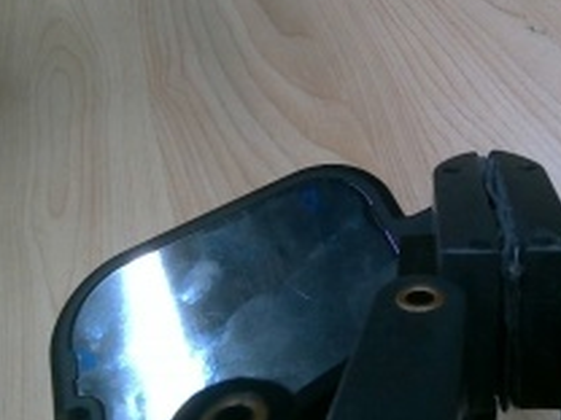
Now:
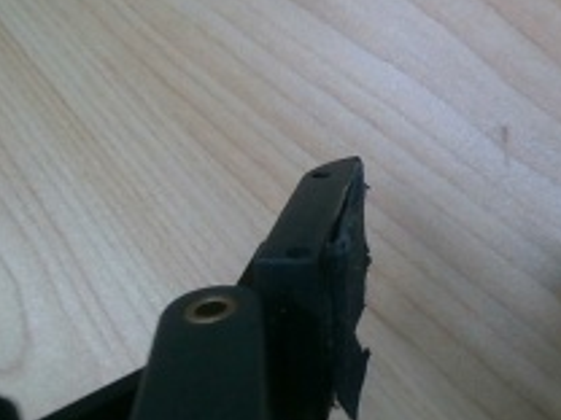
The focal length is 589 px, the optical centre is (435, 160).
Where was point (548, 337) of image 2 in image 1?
out of view
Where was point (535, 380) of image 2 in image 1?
out of view
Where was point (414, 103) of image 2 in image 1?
out of view
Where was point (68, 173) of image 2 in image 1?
out of view
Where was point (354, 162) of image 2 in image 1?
on the gripper
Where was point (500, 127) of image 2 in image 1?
out of view
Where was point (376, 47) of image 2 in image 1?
out of view
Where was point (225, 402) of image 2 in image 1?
on the gripper
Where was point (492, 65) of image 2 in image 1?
out of view
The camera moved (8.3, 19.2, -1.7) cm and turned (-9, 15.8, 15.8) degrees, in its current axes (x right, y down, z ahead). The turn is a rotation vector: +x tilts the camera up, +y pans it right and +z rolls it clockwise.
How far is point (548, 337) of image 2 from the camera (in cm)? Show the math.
Match in image 1: out of view, so can't triangulate
Depth by eye ≈ 11.5 cm
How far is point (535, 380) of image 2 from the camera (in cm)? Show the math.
Match in image 1: out of view, so can't triangulate
Depth by eye ≈ 11.1 cm
